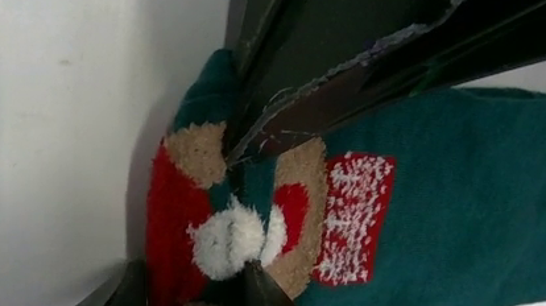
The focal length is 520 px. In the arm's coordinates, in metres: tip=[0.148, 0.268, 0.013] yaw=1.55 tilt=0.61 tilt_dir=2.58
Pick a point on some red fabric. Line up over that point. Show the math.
Red fabric: pixel (177, 202)
Spot straight below the gripper: (191, 274)
Error right in the picture ≈ -0.005 m
Error up in the picture ≈ 0.025 m
Picture right, in the arm's axes = (cos(yaw), sin(yaw)) = (cos(1.55), sin(1.55)) = (0.021, 1.000)
Picture up, in the arm's axes = (-sin(yaw), cos(yaw)) = (-1.000, 0.021)
Move = error right * picture right + error up * picture up = -0.005 * (0.021, 1.000) + 0.025 * (-1.000, 0.021) = (-0.025, -0.004) m
Target = tip + move = (0.148, 0.268) + (-0.025, -0.004) = (0.123, 0.264) m
Distance to move = sqrt((-0.025)^2 + (-0.004)^2) = 0.025 m
Lined up already (within 0.02 m)? 0.025 >= 0.02, so no
